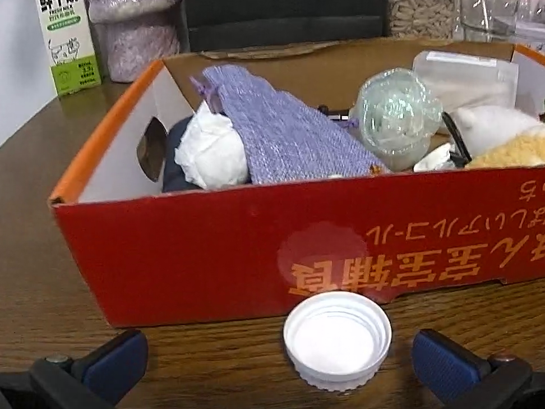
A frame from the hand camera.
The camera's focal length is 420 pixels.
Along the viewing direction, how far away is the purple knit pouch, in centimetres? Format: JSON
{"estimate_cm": 21.8}
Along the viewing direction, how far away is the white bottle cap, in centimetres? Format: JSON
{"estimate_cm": 15.6}
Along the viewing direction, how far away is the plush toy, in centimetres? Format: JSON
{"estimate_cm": 18.9}
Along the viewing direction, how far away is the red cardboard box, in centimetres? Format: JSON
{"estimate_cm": 15.9}
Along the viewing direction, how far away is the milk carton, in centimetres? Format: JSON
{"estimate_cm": 49.3}
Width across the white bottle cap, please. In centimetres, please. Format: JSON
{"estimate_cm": 4.1}
